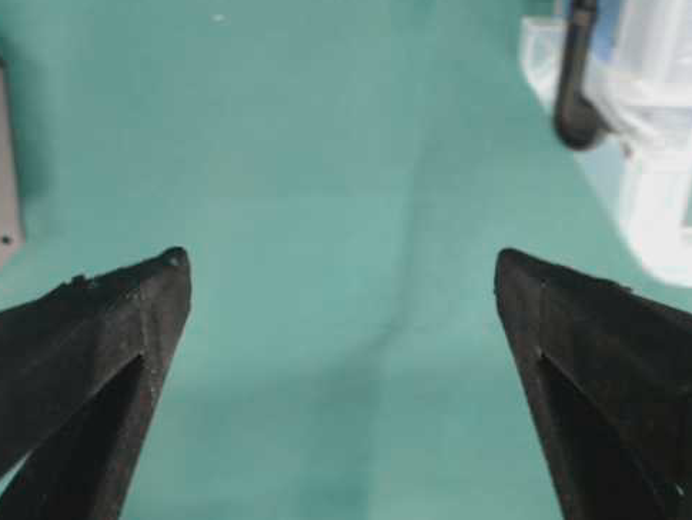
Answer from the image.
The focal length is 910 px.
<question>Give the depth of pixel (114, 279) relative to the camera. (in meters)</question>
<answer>Roughly 0.143 meters from the viewpoint.</answer>
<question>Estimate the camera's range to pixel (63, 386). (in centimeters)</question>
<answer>The depth is 11.5 centimeters.</answer>
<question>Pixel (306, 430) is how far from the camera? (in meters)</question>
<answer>The depth is 0.513 meters.</answer>
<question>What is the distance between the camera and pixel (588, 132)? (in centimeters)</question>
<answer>The depth is 32.3 centimeters.</answer>
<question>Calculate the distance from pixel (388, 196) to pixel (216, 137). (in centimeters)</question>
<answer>Best guess: 8.8 centimeters.</answer>
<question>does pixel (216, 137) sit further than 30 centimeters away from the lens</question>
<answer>Yes.</answer>
